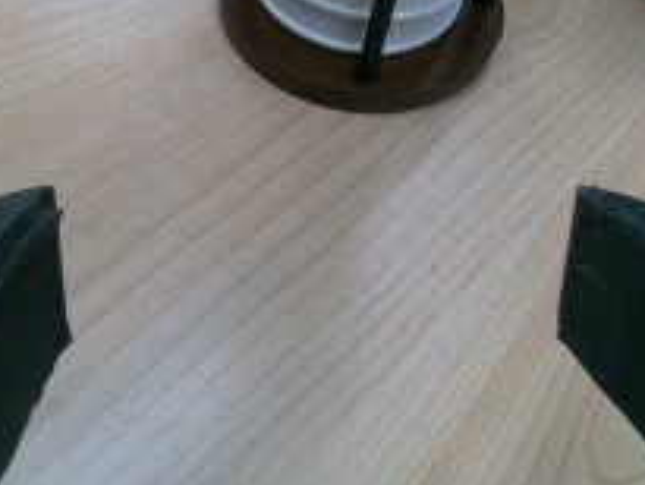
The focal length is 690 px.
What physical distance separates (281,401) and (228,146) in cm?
8.4

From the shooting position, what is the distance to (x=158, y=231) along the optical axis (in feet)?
0.658

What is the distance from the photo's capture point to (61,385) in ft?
0.569

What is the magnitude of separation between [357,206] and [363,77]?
45mm

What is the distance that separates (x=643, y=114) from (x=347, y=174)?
0.115 m

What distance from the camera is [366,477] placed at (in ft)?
0.580

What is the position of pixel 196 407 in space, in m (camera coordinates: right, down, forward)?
(-0.033, 0.042, 0.177)

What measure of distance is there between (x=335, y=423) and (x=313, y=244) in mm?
53

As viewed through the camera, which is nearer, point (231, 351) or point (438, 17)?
point (231, 351)

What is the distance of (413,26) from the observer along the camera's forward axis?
23.0 centimetres

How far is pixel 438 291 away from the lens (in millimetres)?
206

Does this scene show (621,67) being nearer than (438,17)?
No

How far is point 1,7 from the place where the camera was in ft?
0.771

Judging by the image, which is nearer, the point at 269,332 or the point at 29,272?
the point at 29,272

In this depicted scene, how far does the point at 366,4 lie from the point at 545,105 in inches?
3.12

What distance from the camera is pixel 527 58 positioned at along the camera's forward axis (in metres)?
0.263

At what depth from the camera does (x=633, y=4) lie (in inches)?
11.39

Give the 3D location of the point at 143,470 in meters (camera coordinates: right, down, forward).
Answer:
(-0.044, 0.056, 0.168)

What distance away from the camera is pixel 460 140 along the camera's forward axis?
0.778ft

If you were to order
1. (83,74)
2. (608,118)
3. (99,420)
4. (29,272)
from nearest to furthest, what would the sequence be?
(29,272), (99,420), (83,74), (608,118)

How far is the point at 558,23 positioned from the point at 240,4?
128mm

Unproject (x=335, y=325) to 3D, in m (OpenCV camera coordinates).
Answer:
(0.003, 0.023, 0.195)

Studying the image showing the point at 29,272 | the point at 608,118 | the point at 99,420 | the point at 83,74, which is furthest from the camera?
the point at 608,118
